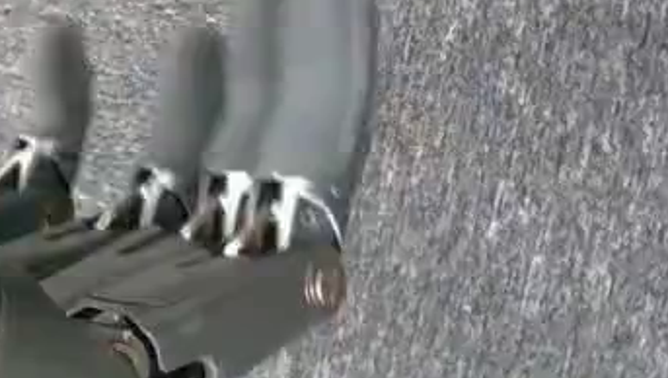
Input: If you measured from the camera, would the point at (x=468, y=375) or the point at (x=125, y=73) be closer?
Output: the point at (x=468, y=375)
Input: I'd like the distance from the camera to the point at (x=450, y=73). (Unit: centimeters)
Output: 64.4 centimetres
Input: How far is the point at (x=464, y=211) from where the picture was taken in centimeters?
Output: 64.7 centimetres
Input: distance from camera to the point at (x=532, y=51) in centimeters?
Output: 61.0 centimetres
